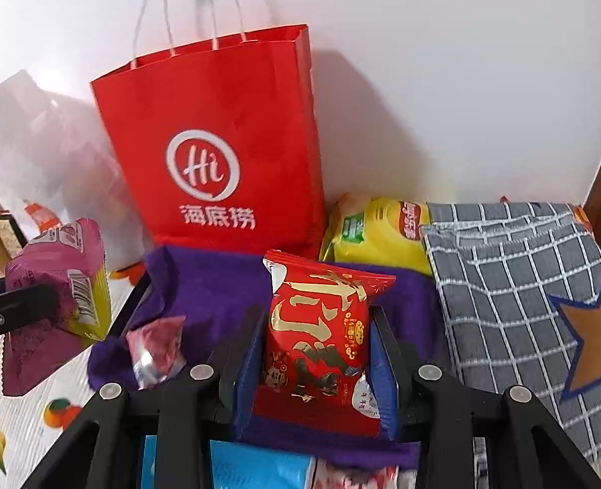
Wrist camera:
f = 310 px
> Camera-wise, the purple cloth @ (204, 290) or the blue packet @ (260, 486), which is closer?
The blue packet.
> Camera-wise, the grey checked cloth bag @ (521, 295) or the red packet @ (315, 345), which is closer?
The red packet.
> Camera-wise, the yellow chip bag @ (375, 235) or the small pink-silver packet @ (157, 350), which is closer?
The small pink-silver packet.
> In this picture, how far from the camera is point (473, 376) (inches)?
Roughly 8.4 inches.
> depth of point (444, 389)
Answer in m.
Roughly 0.067 meters.
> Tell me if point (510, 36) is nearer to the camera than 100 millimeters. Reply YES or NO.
NO.
